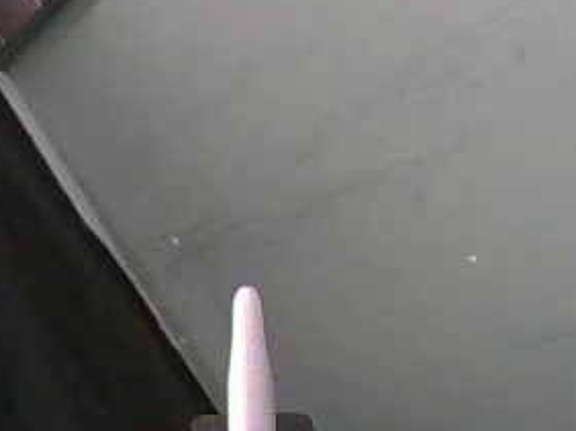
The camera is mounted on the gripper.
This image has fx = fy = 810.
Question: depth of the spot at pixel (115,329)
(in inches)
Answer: 37.6 in, roughly.

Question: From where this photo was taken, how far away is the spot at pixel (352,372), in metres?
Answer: Close to 0.876 m.

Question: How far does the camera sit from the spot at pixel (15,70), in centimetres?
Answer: About 94.1 cm.

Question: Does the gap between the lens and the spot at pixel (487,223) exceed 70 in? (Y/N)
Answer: N.

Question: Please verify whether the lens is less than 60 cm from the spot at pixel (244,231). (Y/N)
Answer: N.

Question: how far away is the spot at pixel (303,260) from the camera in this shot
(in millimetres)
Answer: Looks like 843 mm.

